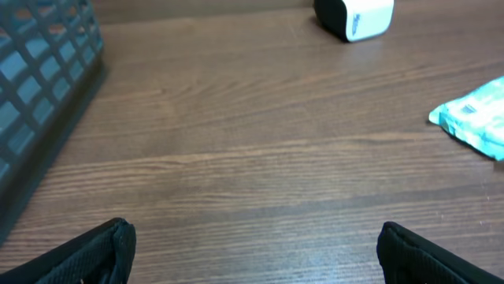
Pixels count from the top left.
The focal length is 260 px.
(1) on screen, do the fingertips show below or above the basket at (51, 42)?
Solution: Below.
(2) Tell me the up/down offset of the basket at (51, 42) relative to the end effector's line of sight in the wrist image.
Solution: 5.1 centimeters up.
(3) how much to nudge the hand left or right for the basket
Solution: 19.4 centimeters to the left.
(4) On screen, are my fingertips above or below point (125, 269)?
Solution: Above.
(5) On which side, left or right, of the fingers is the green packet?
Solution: Right.
